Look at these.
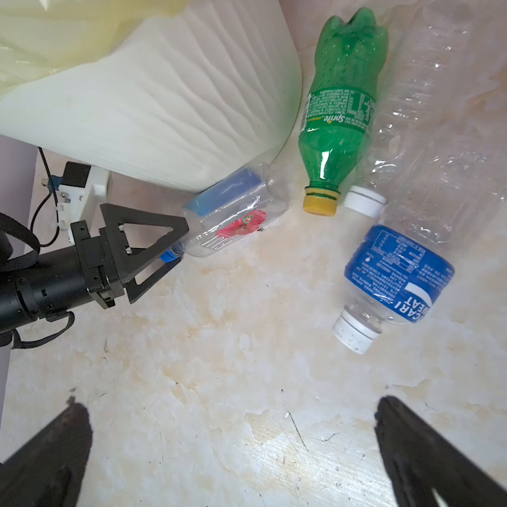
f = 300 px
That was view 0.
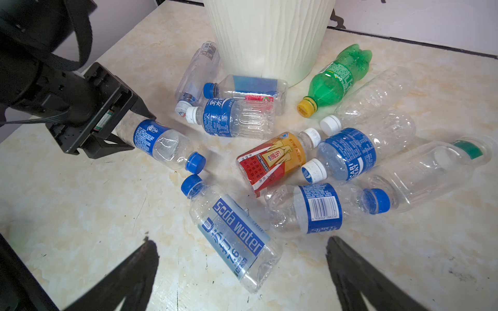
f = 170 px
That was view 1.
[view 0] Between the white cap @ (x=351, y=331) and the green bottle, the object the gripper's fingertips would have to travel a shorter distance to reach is the white cap.
